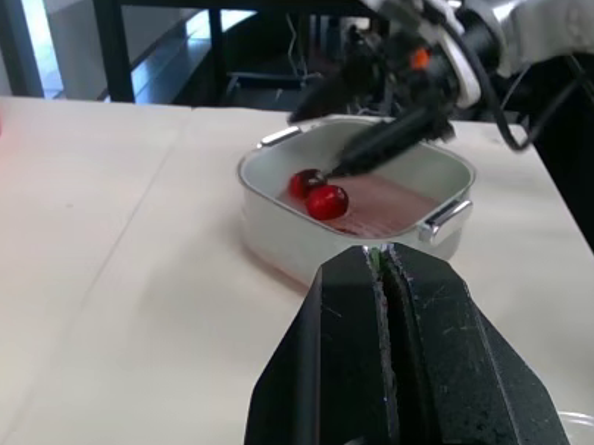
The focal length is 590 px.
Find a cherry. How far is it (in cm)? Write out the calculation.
Location: (328, 201)
Endpoints: (306, 201), (349, 201)
Span in pixels = 349 - 306 = 43 px
True span ≈ 3.1 cm
Distance from the camera = focal length · true span / span in pixels = 590 · 3.1 / 43 = 42.5 cm
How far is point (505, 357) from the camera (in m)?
0.069
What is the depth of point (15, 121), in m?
0.656
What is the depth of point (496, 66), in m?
0.389
